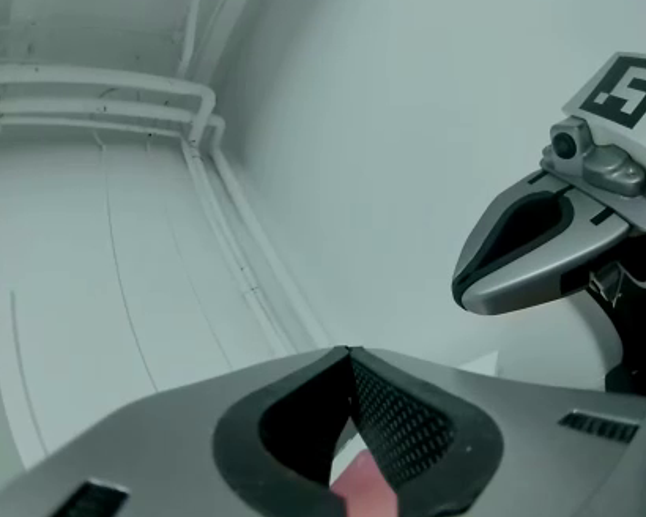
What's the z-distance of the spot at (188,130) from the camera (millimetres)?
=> 1413
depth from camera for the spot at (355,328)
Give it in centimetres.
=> 124
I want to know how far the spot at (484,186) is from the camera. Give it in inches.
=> 29
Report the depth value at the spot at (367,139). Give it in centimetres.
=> 100
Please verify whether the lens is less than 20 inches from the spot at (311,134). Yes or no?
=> No.
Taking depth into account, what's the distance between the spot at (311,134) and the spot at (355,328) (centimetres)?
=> 109
